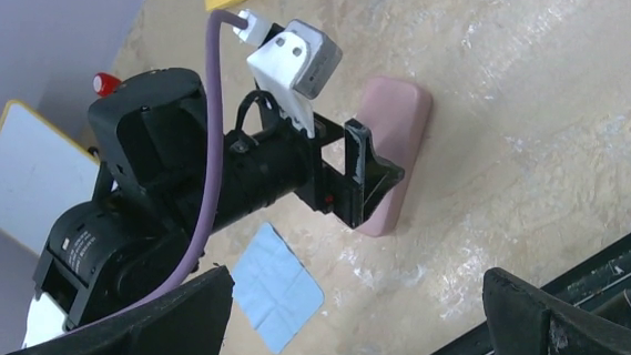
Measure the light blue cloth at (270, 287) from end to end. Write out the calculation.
Actual size ≈ 13.5 cm
Opposite edges: (244, 253), (301, 327)
Size in the image = √((301 - 244)² + (327 - 253)²) = 93 px
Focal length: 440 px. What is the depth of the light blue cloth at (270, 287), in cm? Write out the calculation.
Distance from the camera = focal length × actual size / size in the image = 440 × 13.5 / 93 = 63.9 cm
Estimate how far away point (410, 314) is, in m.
0.483
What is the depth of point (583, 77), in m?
0.371
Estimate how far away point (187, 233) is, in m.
0.292
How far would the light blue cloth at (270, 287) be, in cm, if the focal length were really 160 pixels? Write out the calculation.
Distance from the camera = focal length × actual size / size in the image = 160 × 13.5 / 93 = 23.2 cm
